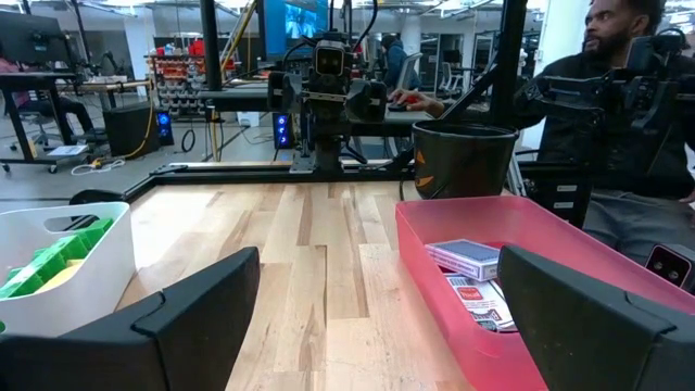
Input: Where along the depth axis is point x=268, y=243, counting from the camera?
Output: 500 millimeters.
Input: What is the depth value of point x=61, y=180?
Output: I'd say 3157 millimeters.
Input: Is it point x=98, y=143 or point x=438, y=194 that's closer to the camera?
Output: Going with point x=438, y=194.
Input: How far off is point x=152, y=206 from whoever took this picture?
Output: It's 622 millimeters away.
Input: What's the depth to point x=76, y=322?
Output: 289 millimeters or so.
